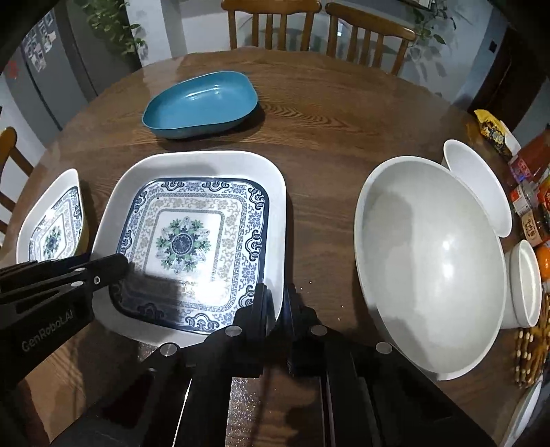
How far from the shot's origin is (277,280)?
0.121m

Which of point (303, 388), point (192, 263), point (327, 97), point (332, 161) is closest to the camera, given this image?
point (303, 388)

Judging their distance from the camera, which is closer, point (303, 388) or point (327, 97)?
point (303, 388)

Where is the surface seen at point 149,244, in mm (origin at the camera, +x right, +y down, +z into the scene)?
(-92, 8, 138)

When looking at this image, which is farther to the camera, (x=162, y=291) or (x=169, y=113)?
(x=169, y=113)

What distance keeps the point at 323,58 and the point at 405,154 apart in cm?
28.6

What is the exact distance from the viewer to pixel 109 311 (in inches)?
4.47

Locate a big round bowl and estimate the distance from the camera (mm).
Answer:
[429, 264], 136 mm

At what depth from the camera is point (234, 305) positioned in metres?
0.125

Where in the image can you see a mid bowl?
(477, 185)

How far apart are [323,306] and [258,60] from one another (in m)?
0.394

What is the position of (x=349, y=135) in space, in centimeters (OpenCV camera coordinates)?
(8.0, -10.4, 19.6)

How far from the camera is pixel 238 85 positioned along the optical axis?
20.6 centimetres

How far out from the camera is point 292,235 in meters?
0.148

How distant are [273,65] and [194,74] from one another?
134mm

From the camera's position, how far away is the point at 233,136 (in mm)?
188

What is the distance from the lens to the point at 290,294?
107mm

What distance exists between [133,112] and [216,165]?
208 millimetres

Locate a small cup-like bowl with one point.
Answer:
(524, 285)

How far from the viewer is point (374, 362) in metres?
0.060
